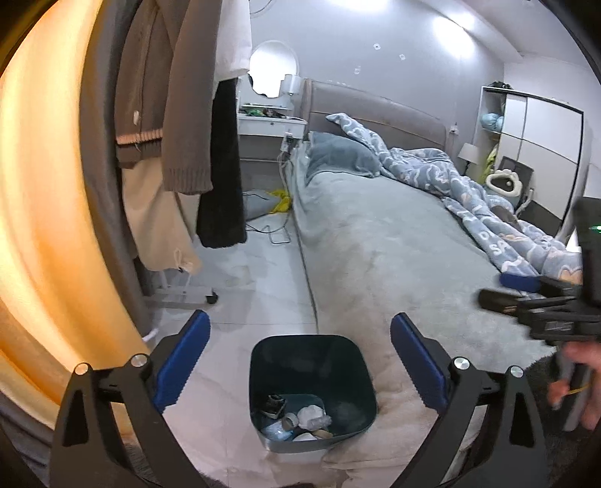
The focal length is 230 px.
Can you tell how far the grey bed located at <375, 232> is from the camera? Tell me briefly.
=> In camera coordinates, the grey bed located at <375, 232> has a depth of 22.3in.
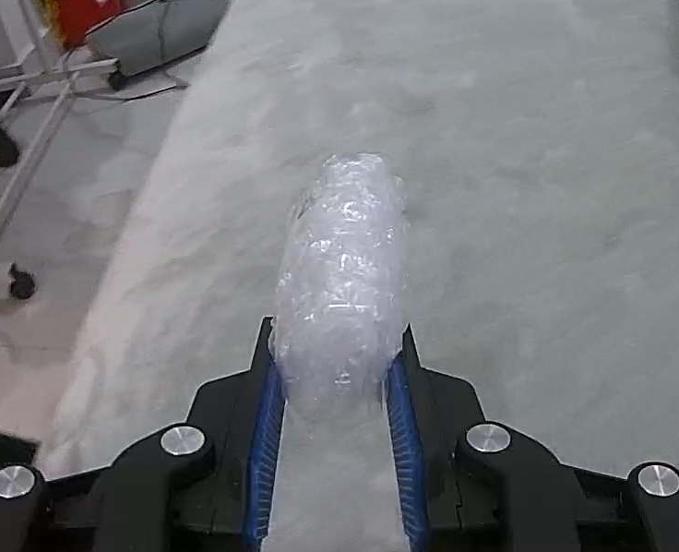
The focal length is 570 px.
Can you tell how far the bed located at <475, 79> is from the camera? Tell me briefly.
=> In camera coordinates, the bed located at <475, 79> has a depth of 15.2in.
